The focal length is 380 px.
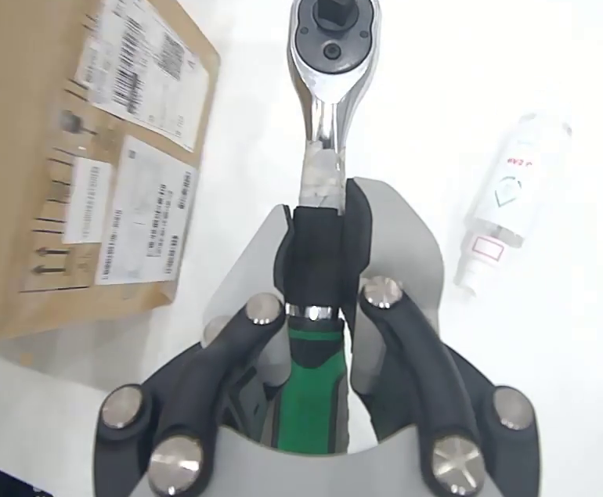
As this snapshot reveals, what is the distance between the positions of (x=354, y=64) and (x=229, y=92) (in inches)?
10.40

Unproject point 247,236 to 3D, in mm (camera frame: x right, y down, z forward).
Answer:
(-50, -8, 349)

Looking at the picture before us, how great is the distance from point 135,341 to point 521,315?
0.331m

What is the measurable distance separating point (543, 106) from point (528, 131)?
0.052 metres

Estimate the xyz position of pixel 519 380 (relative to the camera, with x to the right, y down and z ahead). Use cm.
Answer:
(16.6, 10.4, 29.5)

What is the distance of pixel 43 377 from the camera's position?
39.3 cm

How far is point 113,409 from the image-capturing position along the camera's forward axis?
7.7 centimetres

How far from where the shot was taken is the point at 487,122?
301 millimetres

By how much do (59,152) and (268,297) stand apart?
0.186 m

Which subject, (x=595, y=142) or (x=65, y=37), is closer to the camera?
(x=65, y=37)

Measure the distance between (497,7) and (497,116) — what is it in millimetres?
106

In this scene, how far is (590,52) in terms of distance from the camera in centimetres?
28.1

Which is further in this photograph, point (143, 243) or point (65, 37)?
point (143, 243)

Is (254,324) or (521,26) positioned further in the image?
(521,26)

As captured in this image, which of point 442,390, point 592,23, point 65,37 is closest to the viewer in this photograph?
point 442,390

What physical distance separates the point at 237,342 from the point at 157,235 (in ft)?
0.857

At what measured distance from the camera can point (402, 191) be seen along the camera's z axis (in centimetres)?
31.8

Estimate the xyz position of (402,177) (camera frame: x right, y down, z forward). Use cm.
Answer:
(8.5, -5.7, 31.8)

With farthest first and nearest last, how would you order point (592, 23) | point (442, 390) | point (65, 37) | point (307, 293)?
point (592, 23)
point (65, 37)
point (307, 293)
point (442, 390)

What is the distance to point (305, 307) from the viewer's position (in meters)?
0.116

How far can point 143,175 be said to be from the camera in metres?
0.289

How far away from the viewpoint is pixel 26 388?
396 mm

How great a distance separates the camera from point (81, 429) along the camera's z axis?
38.1cm
